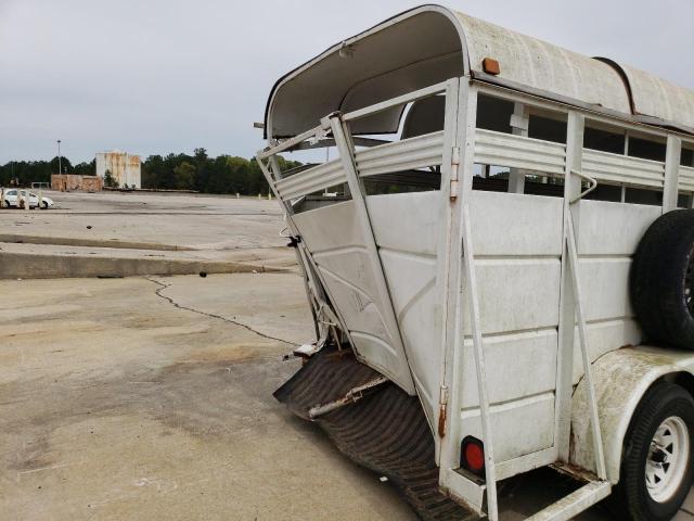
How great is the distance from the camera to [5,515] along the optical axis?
2.99 meters

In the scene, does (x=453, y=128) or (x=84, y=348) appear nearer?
(x=453, y=128)

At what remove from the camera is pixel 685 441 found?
325 cm

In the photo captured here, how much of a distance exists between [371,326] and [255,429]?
1354 millimetres

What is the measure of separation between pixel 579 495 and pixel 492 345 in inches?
33.4

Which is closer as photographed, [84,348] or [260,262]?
[84,348]

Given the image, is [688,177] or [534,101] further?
[688,177]

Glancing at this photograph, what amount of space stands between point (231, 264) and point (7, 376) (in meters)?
7.44

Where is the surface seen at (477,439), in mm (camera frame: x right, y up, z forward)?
(609, -831, 2531)

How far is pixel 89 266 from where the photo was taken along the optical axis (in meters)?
11.2

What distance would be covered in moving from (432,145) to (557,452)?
1775 mm

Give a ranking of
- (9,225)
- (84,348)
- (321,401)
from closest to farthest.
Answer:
(321,401)
(84,348)
(9,225)

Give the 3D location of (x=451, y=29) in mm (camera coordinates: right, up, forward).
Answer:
(586, 1291, 3043)

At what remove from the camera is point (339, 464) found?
3.69m

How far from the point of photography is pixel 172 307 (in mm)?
8570

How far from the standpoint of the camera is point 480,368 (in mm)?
2422

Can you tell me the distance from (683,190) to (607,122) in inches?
37.1

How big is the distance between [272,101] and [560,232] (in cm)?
234

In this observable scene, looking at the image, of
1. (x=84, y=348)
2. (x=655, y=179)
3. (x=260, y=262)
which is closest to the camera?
(x=655, y=179)

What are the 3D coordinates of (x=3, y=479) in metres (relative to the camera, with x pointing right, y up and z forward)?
(-2.13, -1.35, 3.37)

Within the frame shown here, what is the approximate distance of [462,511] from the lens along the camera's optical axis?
2.79 meters

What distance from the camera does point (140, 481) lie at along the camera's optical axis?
3375mm

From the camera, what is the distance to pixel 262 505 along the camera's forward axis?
314 cm
